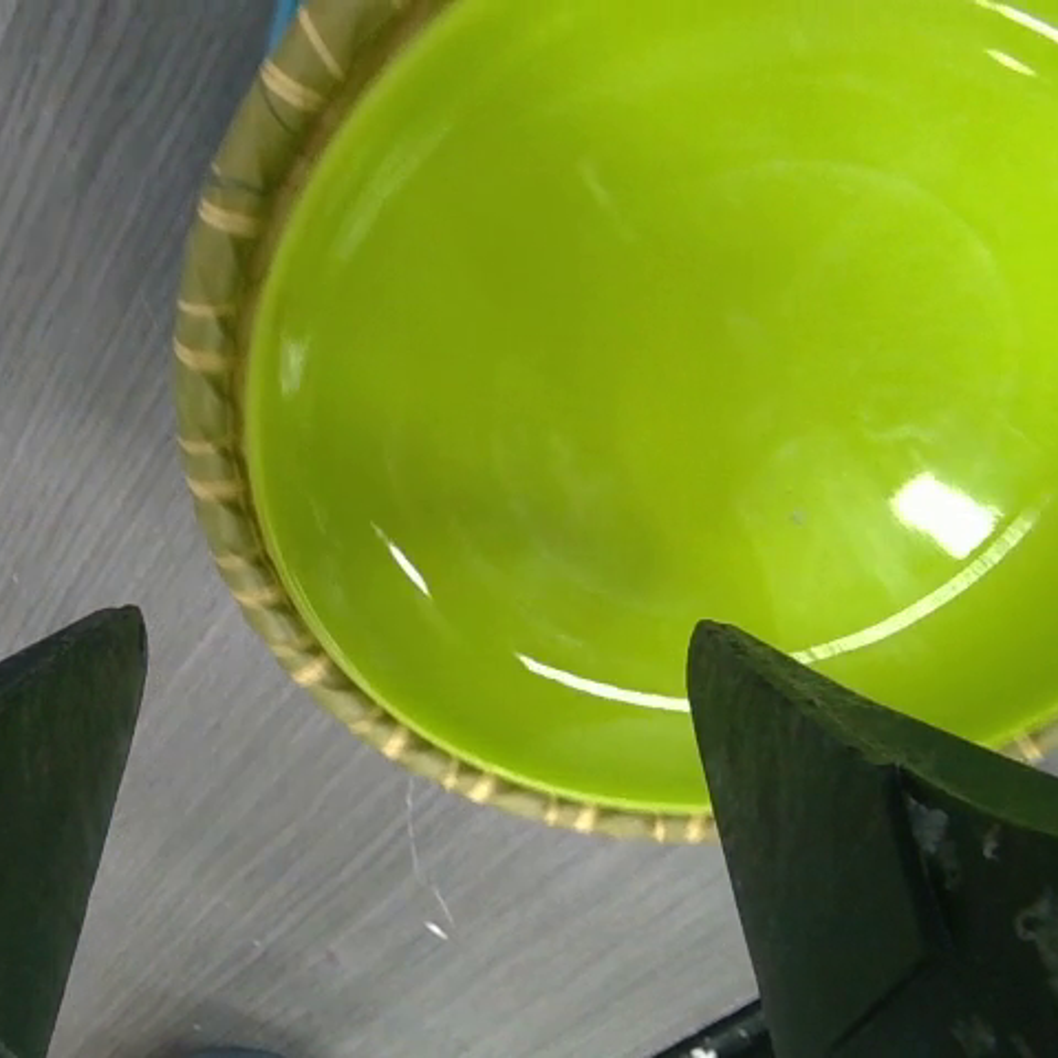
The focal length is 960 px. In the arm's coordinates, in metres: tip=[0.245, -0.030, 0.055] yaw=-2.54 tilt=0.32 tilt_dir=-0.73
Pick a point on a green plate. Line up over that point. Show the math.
Green plate: at (810, 320)
Going straight down, the gripper lands at: (417, 579)
Error right in the picture: about 0.059 m
Error up in the picture: about 0.045 m
Picture right, in the arm's axes = (cos(yaw), sin(yaw)) = (cos(-2.54), sin(-2.54)) = (-0.824, -0.566)
Picture up, in the arm's axes = (-sin(yaw), cos(yaw)) = (0.566, -0.824)
Move = error right * picture right + error up * picture up = 0.059 * (-0.824, -0.566) + 0.045 * (0.566, -0.824) = (-0.023, -0.070) m
Goal = tip + move = (0.245, -0.030) + (-0.023, -0.070) = (0.222, -0.100) m
Distance to move = sqrt((-0.023)^2 + (-0.070)^2) = 0.074 m
Lined up to begin with (within 0.02 m)? 0.074 >= 0.02, so no
